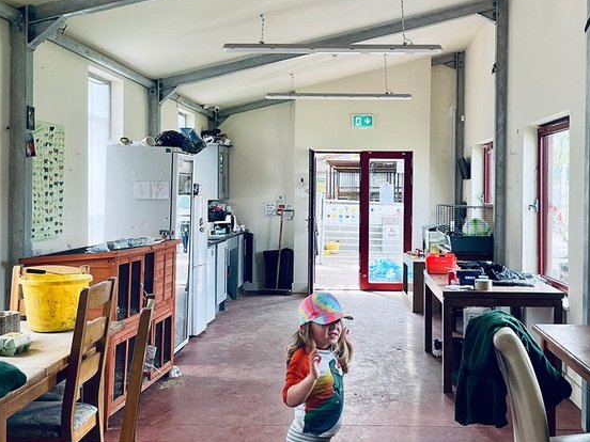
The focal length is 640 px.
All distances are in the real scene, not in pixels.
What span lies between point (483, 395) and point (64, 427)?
1682mm

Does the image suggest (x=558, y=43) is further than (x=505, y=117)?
No

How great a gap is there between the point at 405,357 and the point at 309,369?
3586 mm

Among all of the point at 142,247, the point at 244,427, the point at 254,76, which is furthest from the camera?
the point at 254,76

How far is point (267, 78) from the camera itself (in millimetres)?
8143

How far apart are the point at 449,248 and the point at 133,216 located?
10.2ft

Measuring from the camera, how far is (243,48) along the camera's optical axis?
5339 mm

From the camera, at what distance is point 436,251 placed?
21.6 ft

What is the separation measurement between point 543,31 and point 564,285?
2028 millimetres

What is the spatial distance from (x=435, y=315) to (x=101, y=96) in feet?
14.3

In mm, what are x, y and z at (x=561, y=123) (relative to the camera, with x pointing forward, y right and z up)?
(4911, 2111, 775)

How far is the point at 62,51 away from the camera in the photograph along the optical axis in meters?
4.92

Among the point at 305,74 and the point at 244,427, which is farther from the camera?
the point at 305,74

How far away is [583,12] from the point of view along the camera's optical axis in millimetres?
4067

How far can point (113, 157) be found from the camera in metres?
5.59

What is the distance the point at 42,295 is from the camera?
10.1 feet

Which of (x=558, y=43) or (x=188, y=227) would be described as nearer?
(x=558, y=43)

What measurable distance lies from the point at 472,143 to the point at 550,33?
3321 millimetres

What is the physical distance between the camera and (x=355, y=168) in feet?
40.3

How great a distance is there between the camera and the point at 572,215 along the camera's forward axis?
4341 mm

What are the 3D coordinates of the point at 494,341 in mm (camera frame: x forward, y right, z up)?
(2308, 732, -441)

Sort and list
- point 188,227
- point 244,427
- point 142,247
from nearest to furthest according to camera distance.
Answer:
point 244,427
point 142,247
point 188,227

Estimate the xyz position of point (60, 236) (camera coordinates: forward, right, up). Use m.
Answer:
(4.92, -1.72, -0.11)
